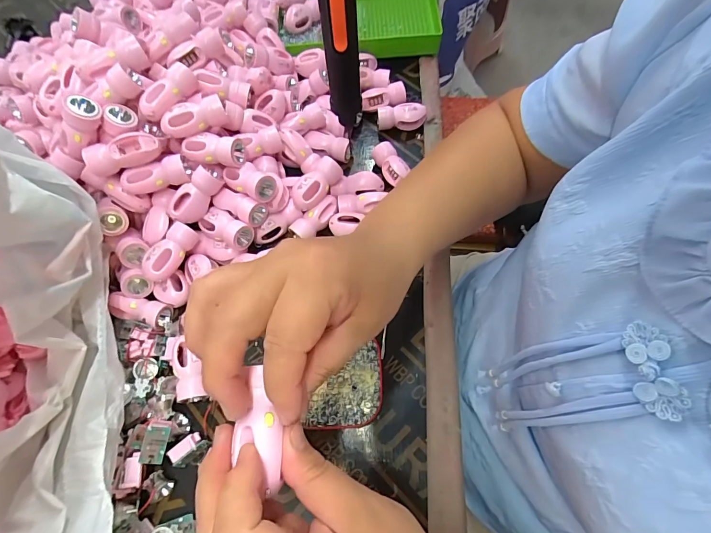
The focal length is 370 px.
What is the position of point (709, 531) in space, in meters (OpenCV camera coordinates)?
(0.158, 0.118, 0.160)

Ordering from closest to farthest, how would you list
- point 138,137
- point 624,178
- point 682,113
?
1. point 682,113
2. point 624,178
3. point 138,137

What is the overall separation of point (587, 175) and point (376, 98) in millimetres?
366

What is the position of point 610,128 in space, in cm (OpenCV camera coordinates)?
(17.1, -9.2, 24.9)

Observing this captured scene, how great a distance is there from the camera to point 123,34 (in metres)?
0.399

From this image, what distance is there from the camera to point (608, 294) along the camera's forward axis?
212mm

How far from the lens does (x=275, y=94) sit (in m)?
0.470

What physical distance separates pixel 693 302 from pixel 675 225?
0.129 ft

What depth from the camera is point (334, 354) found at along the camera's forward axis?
20.5 cm

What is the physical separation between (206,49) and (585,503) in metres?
0.553

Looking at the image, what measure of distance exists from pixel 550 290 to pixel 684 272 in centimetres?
6.9

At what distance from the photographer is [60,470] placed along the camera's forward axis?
1.106 feet

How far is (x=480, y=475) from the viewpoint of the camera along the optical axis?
378 mm

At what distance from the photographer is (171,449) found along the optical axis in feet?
1.146

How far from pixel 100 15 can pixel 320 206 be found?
1.191 ft

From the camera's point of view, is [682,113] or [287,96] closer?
[682,113]

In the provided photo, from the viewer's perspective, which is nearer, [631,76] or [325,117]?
[631,76]

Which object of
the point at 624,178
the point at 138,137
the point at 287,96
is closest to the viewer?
the point at 624,178

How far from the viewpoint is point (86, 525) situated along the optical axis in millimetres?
308

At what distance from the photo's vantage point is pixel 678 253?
0.184m

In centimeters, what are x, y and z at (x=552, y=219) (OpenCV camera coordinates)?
(13.2, -3.1, 24.9)

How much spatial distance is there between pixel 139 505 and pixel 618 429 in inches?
15.09
